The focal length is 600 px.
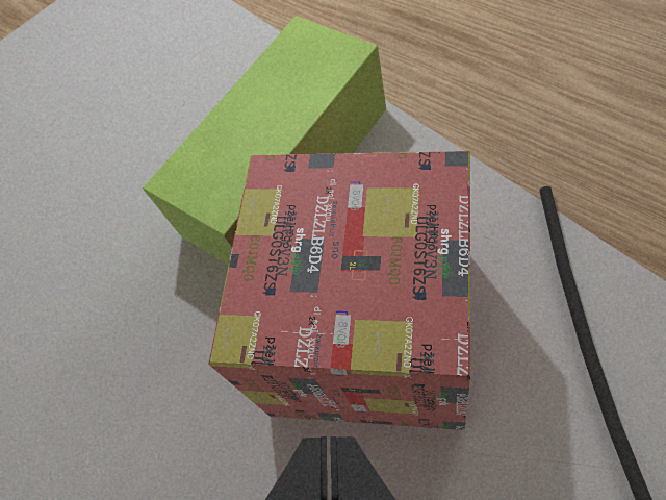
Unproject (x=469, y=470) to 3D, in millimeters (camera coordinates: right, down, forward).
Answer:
(65, 105, 285)

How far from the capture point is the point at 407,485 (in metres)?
0.287

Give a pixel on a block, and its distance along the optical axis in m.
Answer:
(270, 116), 0.336 m

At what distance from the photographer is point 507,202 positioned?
0.348m

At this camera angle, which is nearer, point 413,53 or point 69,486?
point 69,486

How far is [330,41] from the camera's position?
35.5 centimetres

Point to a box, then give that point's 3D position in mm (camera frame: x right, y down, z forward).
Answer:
[352, 289], at (8, 15, 237)

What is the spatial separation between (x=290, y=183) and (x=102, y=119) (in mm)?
236

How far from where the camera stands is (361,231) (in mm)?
249

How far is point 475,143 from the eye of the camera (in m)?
0.373

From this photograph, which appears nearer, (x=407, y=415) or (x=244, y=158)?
(x=407, y=415)

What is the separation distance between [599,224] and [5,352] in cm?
35.3

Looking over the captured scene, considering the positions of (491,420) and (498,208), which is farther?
(498,208)

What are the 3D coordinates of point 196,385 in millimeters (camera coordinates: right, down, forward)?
(-75, 74, 329)

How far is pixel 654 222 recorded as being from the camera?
1.079 ft

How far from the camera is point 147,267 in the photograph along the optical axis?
37.0 cm

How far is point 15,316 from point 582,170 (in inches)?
13.92

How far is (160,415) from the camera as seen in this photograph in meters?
0.324

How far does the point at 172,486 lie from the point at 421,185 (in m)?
0.197
